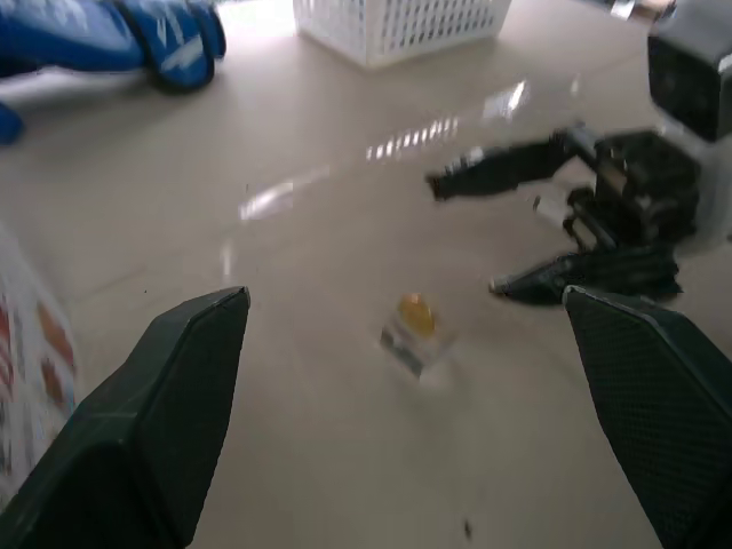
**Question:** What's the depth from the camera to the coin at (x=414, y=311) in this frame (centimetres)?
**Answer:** About 24.2 centimetres.

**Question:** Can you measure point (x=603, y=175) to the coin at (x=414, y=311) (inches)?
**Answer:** About 4.6 inches.

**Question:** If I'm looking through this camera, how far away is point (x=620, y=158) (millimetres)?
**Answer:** About 213 millimetres.

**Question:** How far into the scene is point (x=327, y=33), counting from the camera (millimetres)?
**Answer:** About 482 millimetres.

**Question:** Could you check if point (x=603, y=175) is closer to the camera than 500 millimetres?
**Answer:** Yes.

